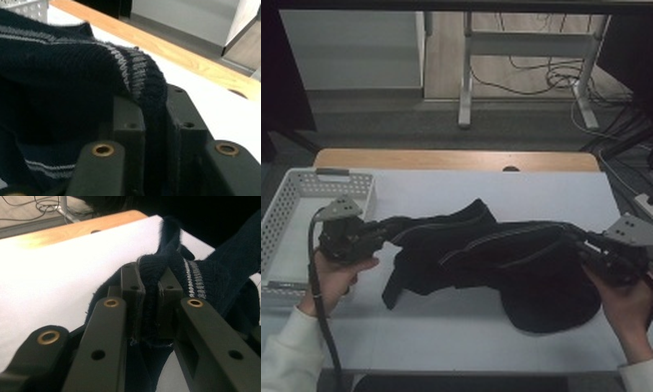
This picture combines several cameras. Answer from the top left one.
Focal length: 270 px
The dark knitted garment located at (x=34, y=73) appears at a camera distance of 11.3 cm.
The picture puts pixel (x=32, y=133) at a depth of 15.6 cm.
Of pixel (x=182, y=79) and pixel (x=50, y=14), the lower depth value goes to pixel (x=182, y=79).
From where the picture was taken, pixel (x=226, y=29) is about 172.7 cm away.
